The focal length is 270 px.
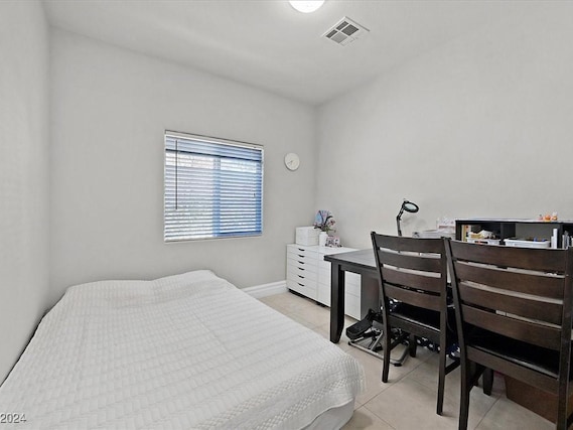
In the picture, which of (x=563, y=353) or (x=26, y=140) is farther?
(x=26, y=140)

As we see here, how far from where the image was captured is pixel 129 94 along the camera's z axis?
255 centimetres

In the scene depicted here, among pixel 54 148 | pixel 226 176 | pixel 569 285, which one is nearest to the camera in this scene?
pixel 569 285

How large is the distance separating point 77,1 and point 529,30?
331cm

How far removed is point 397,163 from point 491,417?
2.14m

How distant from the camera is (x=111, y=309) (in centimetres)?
201

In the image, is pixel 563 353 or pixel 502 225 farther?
pixel 502 225

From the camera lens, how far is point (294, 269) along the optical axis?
348 cm

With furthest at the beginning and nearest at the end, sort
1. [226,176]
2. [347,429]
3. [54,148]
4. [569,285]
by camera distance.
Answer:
[226,176] → [54,148] → [347,429] → [569,285]

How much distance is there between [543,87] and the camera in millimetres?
1857

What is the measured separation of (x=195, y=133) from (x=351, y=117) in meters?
1.86

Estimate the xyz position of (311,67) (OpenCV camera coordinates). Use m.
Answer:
(0.27, -1.55, 2.81)

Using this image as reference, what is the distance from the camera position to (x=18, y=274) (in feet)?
4.87

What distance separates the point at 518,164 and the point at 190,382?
256cm

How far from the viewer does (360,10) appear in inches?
78.4

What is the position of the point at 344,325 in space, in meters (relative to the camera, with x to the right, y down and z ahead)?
(0.60, 1.13, 2.72)

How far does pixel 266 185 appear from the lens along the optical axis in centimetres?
341

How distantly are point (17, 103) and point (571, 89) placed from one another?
3373 mm

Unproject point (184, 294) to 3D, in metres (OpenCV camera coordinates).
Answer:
(-0.88, 0.69, 2.34)

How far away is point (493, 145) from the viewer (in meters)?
2.10

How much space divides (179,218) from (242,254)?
0.85 meters

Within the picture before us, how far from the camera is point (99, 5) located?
202 cm
